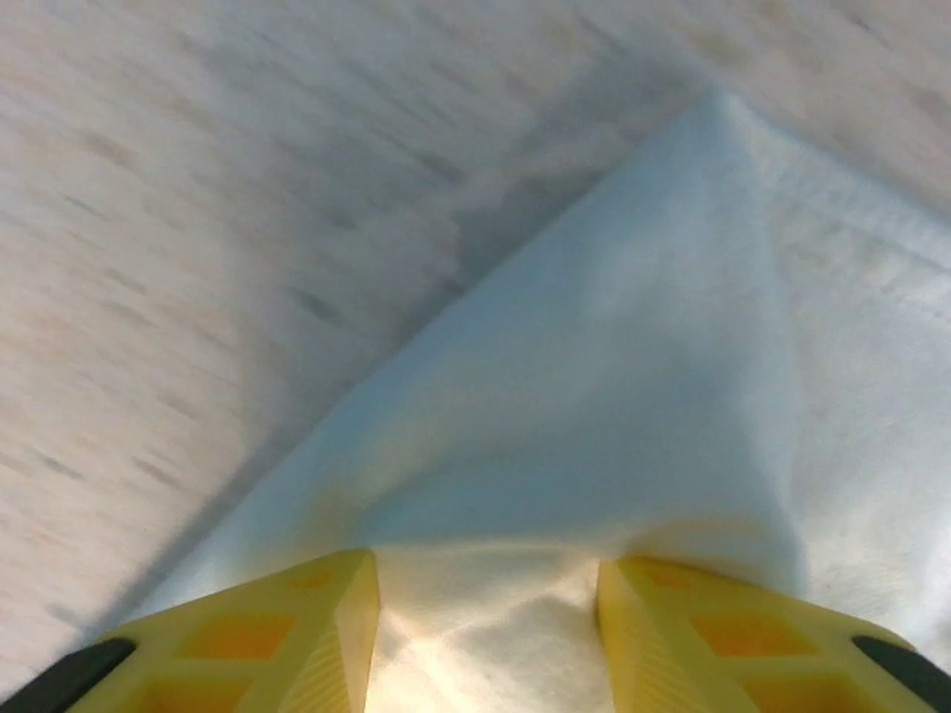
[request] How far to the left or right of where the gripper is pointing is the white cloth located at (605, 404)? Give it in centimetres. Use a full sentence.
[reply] Seen from the wrist camera, the white cloth located at (605, 404) is offset from the fingertips by 1.7 centimetres right.
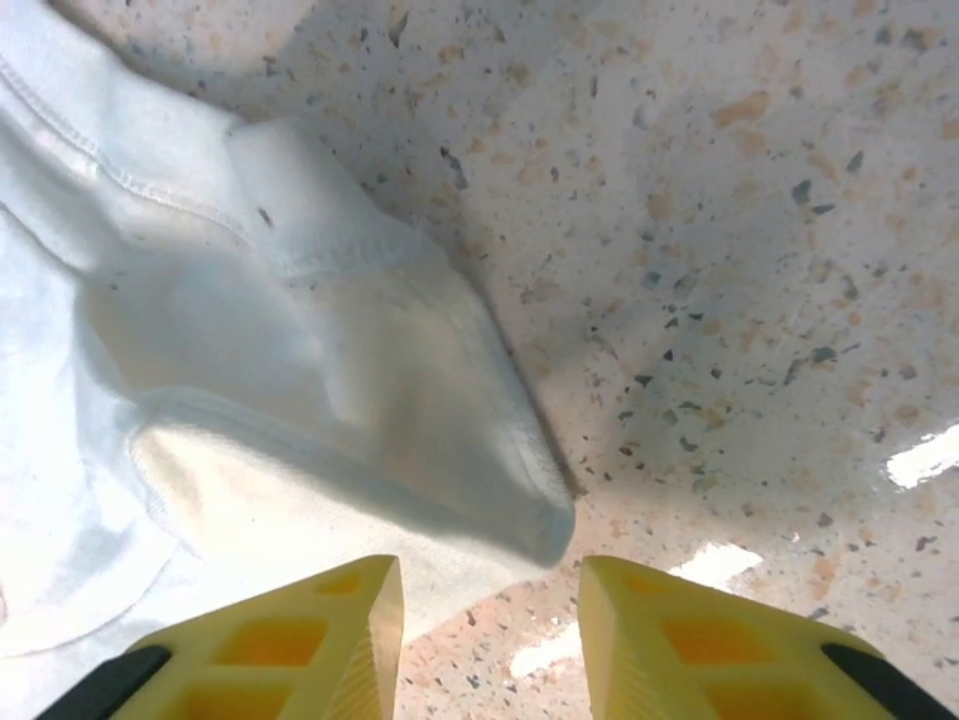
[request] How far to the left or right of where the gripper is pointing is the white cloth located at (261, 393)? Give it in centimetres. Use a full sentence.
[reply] Seen from the wrist camera, the white cloth located at (261, 393) is offset from the fingertips by 4.4 centimetres left.
